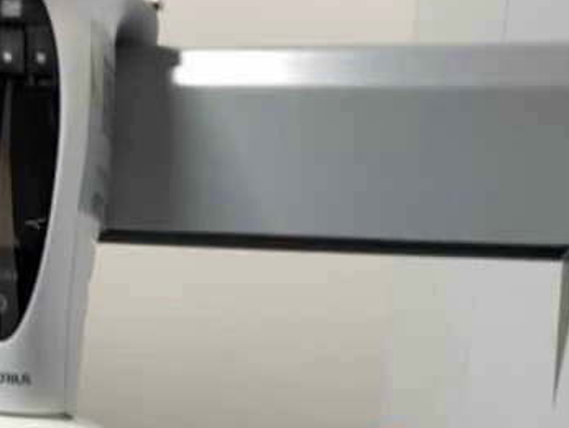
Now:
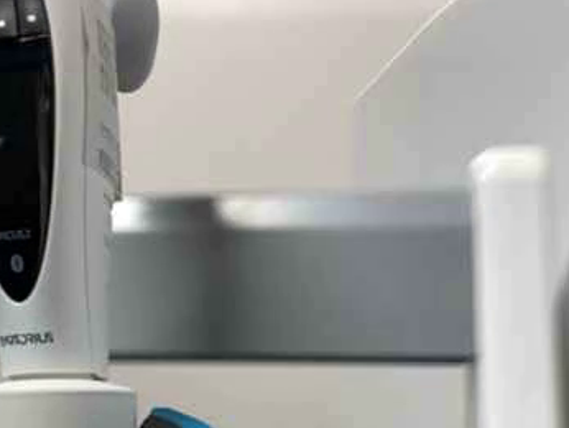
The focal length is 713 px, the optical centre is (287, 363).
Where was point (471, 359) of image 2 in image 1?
out of view
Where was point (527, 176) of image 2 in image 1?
out of view
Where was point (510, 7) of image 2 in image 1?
out of view
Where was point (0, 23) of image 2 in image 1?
moved
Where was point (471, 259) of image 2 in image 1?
out of view
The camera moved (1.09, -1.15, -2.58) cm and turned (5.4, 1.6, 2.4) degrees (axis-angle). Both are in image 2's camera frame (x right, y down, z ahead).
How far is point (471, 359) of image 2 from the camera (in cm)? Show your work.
In image 1: out of view, so can't triangulate
Depth by eye ≈ 19.5 cm
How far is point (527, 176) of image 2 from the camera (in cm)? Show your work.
In image 1: out of view, so can't triangulate
Depth by eye ≈ 19.2 cm
